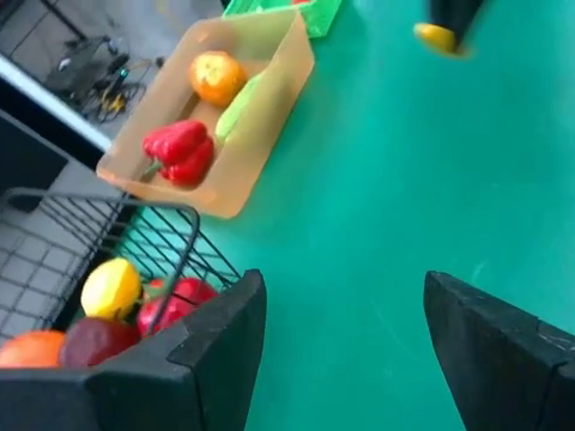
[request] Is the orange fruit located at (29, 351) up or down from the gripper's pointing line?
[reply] down
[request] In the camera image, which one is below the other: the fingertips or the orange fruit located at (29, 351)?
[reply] the orange fruit located at (29, 351)
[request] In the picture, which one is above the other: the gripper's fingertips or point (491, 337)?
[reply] the gripper's fingertips
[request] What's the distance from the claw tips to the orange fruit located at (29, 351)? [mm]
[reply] 374 mm
